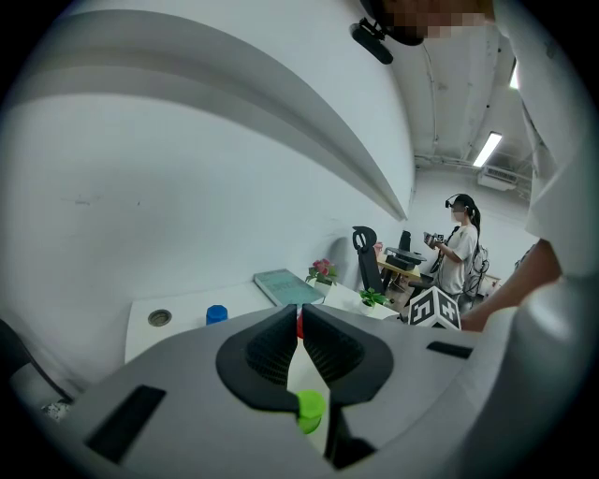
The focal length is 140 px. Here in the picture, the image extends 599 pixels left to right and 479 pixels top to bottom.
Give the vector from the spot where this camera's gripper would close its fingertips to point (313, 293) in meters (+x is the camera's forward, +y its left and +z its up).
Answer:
(0.396, -0.045, -0.156)

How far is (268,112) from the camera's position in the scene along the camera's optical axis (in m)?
0.40

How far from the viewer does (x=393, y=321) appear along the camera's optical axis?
9.24 inches

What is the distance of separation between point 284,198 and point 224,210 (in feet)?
0.81

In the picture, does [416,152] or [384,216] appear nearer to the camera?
[384,216]

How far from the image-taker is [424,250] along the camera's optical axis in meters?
3.43

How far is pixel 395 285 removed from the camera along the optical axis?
2.56 metres

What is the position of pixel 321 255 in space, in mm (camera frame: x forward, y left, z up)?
(895, -145, -118)

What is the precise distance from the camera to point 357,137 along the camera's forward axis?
55.9cm

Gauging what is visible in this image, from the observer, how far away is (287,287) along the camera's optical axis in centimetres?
51.5

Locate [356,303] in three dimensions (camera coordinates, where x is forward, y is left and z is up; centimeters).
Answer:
(52.9, -23.6, -27.3)

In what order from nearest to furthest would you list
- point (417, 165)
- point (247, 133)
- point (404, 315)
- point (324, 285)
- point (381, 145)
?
point (404, 315) < point (247, 133) < point (324, 285) < point (381, 145) < point (417, 165)

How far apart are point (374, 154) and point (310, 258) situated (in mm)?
768

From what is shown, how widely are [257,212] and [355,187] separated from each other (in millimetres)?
803

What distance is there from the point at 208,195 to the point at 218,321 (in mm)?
341

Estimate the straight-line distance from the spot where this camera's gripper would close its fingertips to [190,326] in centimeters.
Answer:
37.5

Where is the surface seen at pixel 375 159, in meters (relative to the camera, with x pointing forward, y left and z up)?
(0.773, -0.493, 0.502)

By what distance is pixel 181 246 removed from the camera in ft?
1.15

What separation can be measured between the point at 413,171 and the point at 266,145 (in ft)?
13.60

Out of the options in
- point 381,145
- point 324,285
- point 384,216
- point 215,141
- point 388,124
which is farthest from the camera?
point 384,216

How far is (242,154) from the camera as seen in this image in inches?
15.90

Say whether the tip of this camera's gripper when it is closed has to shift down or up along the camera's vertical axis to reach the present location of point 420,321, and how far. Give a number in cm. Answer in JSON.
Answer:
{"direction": "down", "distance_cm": 7.0}

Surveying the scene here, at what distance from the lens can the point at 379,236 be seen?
189.8cm

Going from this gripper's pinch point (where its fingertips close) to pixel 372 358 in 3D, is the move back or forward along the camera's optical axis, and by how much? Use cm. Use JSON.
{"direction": "back", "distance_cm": 6.8}

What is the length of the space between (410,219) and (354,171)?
4.17m

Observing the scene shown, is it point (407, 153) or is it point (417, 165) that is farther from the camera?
point (417, 165)
